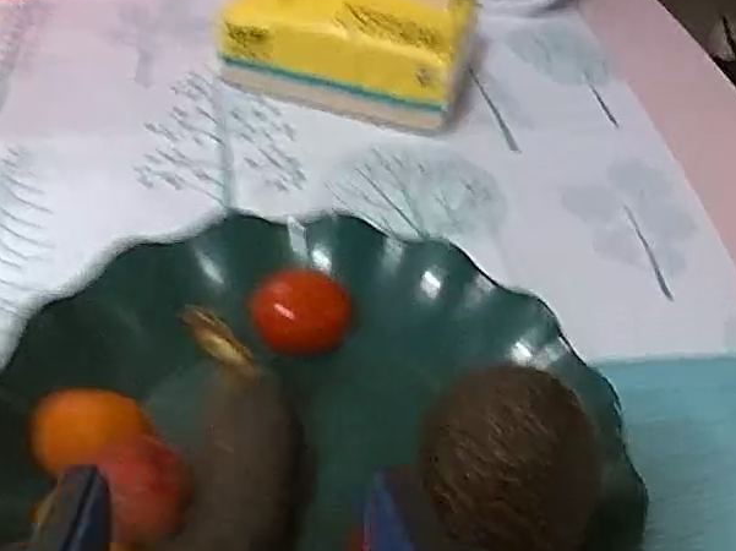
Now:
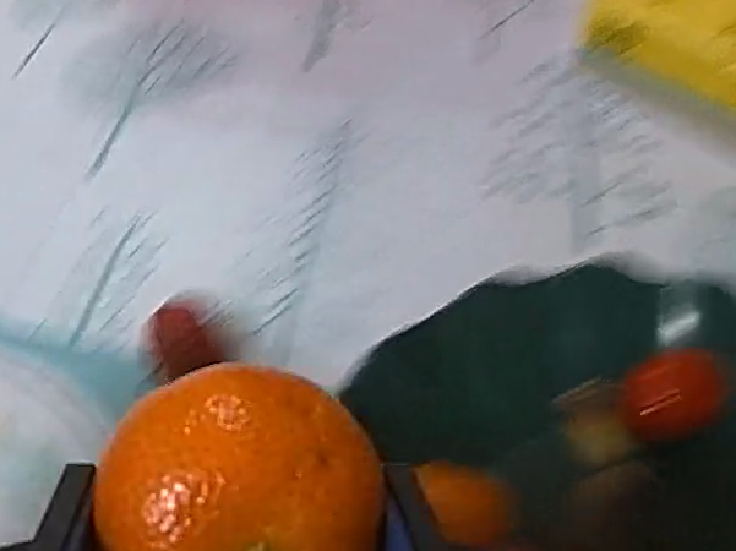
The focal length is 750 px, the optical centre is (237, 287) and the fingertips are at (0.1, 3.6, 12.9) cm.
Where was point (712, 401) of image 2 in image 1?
[342, 310]
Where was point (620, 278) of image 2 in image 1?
[252, 222]
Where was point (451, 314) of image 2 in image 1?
[102, 276]
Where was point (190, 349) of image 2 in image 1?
out of view
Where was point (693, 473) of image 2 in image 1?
[336, 373]
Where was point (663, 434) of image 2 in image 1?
[298, 342]
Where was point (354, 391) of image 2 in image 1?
[20, 351]
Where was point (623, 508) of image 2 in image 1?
[260, 406]
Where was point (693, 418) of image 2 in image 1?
[326, 326]
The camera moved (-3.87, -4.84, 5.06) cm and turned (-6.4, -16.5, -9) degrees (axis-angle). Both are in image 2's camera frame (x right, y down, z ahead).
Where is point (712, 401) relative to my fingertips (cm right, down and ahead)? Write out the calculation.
In image 1: (342, 310)
Lens distortion: too large to triangulate
Estimated depth ≈ 20.8 cm
Right of the camera ≈ 15.5 cm
Down from the camera ≈ 3.7 cm
From the fingertips = (right, down, depth) - fingertips = (15.5, 3.7, 20.8) - (0.1, 3.6, 12.9) = (15.4, 0.1, 7.9) cm
Would the fingertips close on that exact spot? no
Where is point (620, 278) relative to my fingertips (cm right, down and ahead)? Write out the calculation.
In image 1: (252, 222)
Lens distortion: too large to triangulate
Estimated depth ≈ 24.3 cm
Right of the camera ≈ 13.7 cm
Down from the camera ≈ -0.3 cm
From the fingertips = (right, down, depth) - fingertips = (13.7, -0.3, 24.3) - (0.1, 3.6, 12.9) = (13.6, -3.9, 11.4) cm
Would the fingertips close on that exact spot? no
